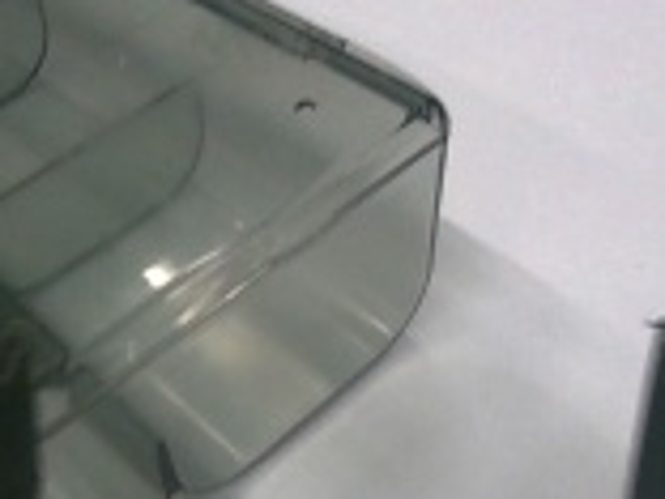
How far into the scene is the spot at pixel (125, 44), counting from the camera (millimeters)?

203 millimeters

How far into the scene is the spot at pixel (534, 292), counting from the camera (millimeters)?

181 millimeters

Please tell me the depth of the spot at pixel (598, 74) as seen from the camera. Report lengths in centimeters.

22.9 centimeters

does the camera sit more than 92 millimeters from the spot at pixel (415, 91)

yep

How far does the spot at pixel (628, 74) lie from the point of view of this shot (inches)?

9.0 inches

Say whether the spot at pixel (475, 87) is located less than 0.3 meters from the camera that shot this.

yep

